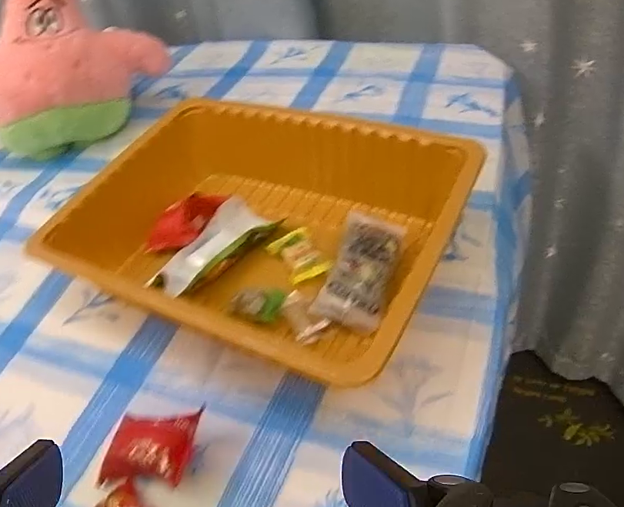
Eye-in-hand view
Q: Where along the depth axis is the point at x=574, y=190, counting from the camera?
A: about 885 millimetres
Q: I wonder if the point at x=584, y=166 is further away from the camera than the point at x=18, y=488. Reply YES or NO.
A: YES
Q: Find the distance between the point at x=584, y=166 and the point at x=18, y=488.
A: about 922 millimetres
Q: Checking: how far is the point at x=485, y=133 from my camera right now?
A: about 532 millimetres
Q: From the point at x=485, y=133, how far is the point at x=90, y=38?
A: about 413 millimetres
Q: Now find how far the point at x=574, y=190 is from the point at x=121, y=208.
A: about 739 millimetres
